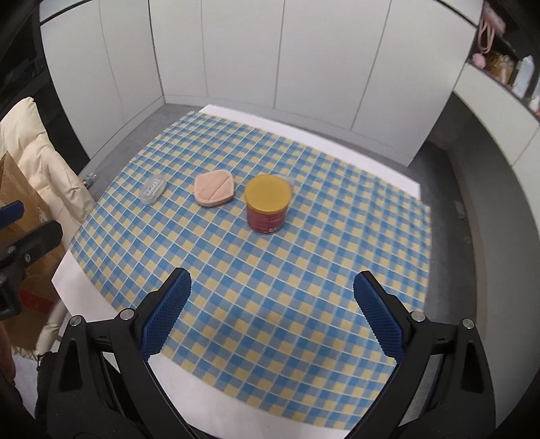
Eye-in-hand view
The distance from the camera to the blue-and-yellow checked cloth is 0.220m.
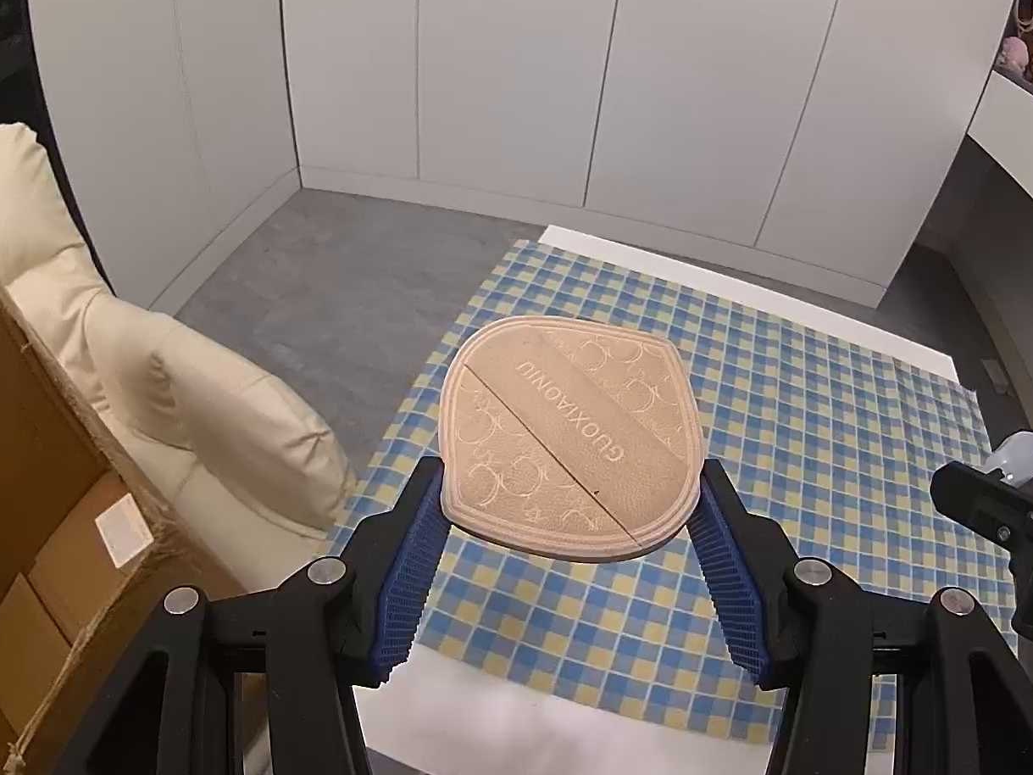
The distance from the camera to the round beige compact case is 0.118m.
